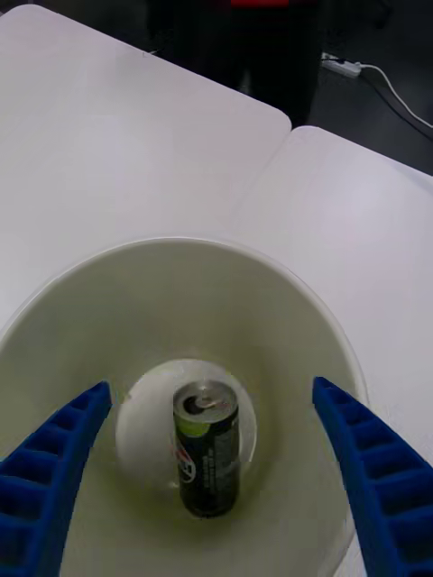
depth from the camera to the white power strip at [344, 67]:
188 cm
